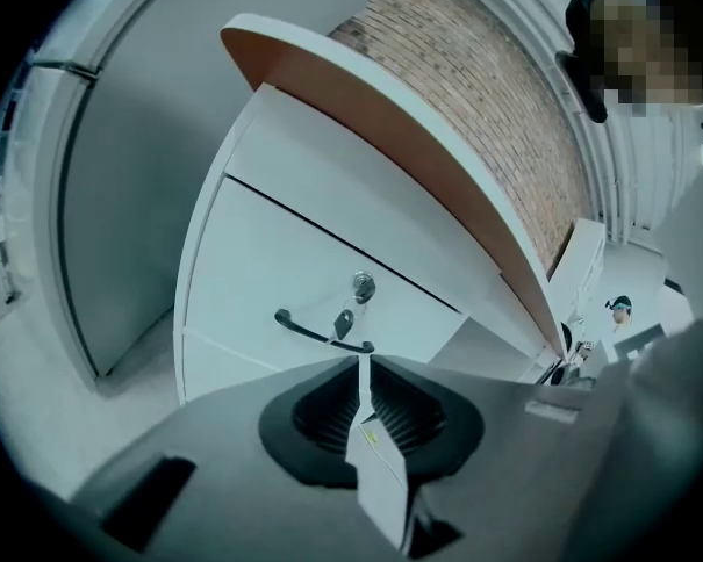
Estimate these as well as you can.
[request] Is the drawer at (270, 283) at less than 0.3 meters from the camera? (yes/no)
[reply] yes
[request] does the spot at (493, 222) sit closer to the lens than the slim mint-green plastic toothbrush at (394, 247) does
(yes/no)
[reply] no slim mint-green plastic toothbrush in this image
